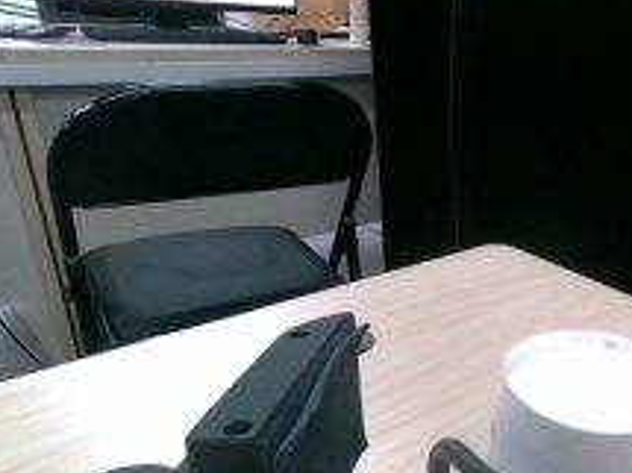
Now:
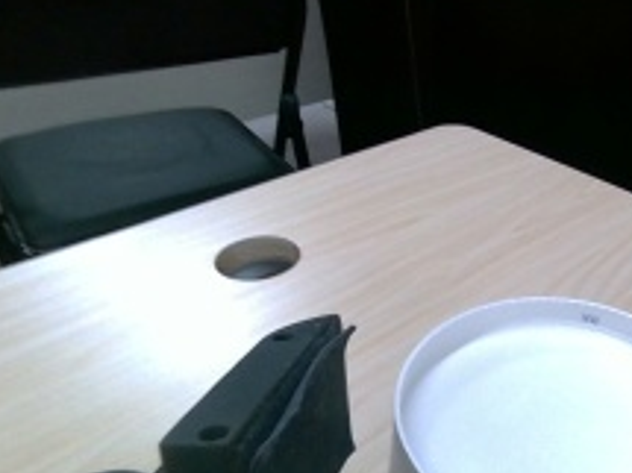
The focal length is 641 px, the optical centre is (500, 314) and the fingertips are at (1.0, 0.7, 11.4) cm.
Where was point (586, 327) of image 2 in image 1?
[607, 351]
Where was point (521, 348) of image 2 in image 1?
[556, 360]
